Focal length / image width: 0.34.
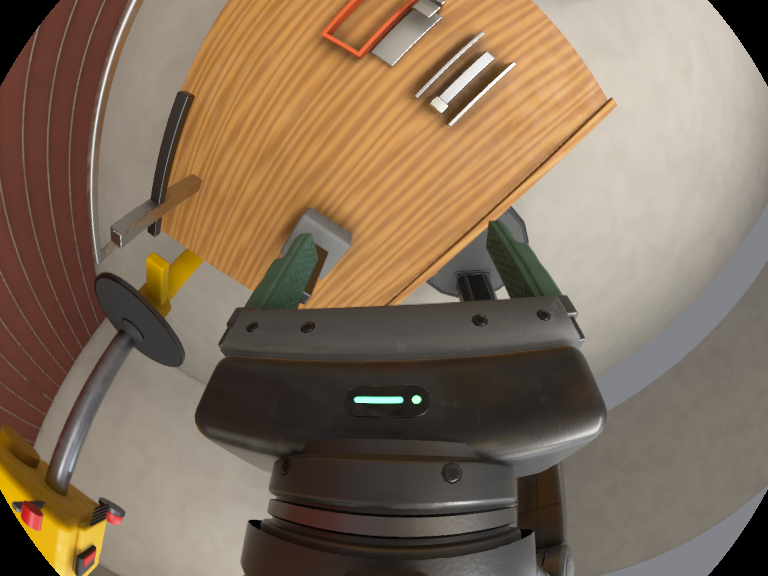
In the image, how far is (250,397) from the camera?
0.186 ft

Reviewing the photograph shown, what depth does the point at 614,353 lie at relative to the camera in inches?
81.04

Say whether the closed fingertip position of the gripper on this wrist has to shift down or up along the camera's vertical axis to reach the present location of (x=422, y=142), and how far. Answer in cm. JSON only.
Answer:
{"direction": "up", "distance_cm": 23.9}

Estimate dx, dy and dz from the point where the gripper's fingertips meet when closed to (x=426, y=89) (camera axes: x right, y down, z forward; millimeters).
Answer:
(65, -320, 204)

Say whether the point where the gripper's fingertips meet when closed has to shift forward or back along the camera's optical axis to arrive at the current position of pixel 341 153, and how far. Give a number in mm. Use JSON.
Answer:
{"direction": "forward", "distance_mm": 291}

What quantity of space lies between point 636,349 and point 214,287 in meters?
4.41

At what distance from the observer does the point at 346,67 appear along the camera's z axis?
1.124 feet

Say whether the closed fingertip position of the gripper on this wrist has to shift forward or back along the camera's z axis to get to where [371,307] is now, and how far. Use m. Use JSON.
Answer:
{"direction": "back", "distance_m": 0.081}

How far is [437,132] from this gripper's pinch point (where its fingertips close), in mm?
372

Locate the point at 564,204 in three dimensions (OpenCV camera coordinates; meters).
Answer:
(1.013, -0.469, 1.173)

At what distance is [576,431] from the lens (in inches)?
1.60

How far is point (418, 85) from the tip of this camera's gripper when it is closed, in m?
0.39

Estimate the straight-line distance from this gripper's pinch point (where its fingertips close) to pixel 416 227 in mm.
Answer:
403

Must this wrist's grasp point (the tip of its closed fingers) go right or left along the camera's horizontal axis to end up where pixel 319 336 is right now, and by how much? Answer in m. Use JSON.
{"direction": "left", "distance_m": 0.028}

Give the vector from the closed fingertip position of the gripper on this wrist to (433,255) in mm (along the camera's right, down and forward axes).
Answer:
(104, -43, 428)

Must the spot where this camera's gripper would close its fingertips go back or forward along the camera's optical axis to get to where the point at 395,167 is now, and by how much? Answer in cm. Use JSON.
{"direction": "forward", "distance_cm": 30.5}

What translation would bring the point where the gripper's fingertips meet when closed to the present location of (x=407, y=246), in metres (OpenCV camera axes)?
(0.043, -0.062, 0.417)

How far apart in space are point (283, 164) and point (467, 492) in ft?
1.84

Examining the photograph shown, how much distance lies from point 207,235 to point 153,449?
3.38m

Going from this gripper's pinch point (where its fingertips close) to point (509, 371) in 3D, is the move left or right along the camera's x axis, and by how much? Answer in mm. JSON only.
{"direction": "right", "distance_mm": 20}
